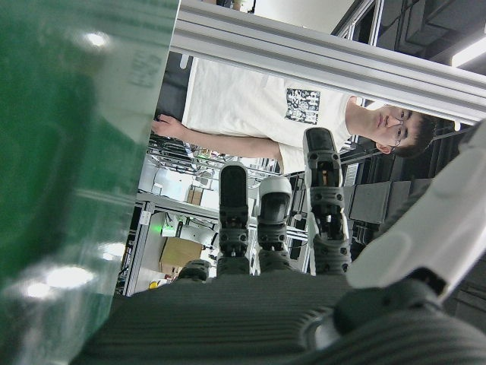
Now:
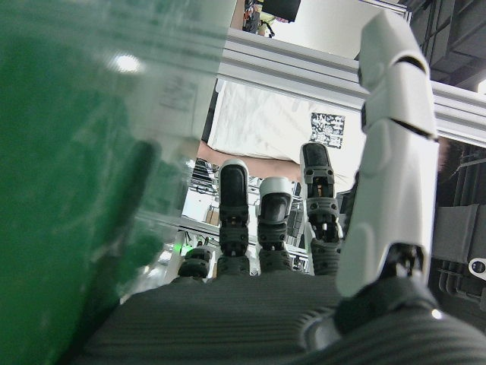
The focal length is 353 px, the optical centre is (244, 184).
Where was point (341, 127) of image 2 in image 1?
[316, 102]
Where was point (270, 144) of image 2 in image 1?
[246, 122]
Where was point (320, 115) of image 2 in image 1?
[296, 90]
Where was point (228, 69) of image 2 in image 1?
[193, 44]
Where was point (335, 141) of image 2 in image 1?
[310, 117]
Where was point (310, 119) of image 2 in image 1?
[285, 95]
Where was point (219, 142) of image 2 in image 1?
[194, 121]
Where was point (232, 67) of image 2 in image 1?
[197, 41]
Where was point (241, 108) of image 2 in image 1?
[214, 85]
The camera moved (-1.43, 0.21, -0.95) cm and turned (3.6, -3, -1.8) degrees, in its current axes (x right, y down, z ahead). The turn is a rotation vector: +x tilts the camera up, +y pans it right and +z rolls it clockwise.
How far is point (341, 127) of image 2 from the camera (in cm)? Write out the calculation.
Match in image 1: (316, 102)
Lens distortion: small
With the camera's turn undone = (316, 102) rotated by (-3.6, 3, 1.8) degrees = (337, 127)
Shift in x = 337 − 341 = -4 px, too small to triangulate
Estimated depth ≈ 121.3 cm
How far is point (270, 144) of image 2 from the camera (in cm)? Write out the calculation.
Match in image 1: (246, 122)
Lens distortion: small
With the camera's turn undone = (246, 122) rotated by (-3.6, 3, 1.8) degrees = (266, 145)
Shift in x = 266 − 270 = -4 px, too small to triangulate
Estimated depth ≈ 122.4 cm
